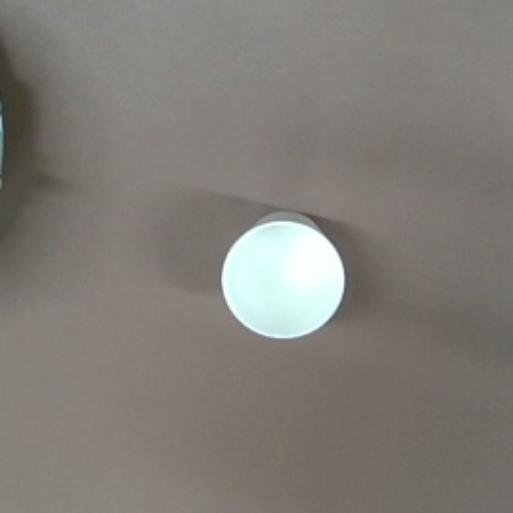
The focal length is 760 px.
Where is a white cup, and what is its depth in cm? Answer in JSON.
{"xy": [282, 278], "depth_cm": 48.0}
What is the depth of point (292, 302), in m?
0.481
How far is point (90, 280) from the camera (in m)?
0.569
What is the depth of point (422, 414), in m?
0.587
